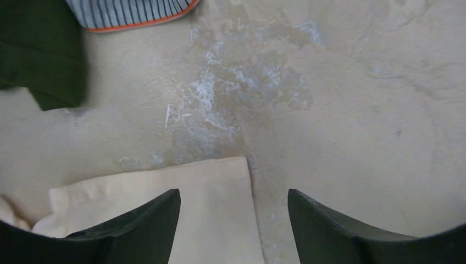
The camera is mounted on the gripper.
To get the grey striped garment at x=104, y=16 out of the picture by the longest sideways route, do I slide it left or right?
Right.

Taking max over x of the image's centre point and the olive-green garment at x=43, y=60, which would be picked, the object or the centre?
The centre.

